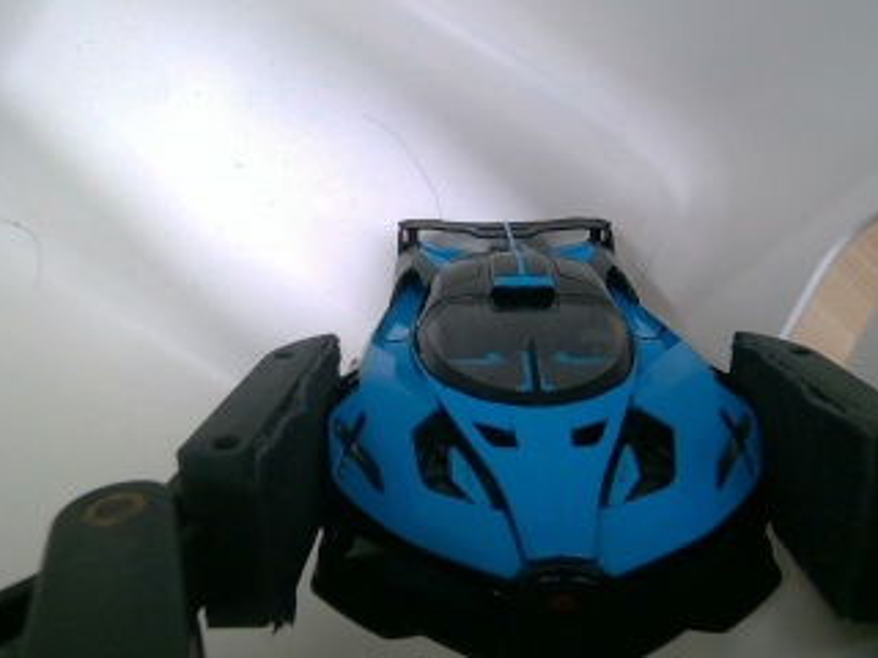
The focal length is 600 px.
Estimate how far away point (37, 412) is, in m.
0.207
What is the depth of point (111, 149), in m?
0.210
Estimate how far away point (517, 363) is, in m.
0.091
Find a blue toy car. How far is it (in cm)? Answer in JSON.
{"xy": [544, 514], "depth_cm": 7.5}
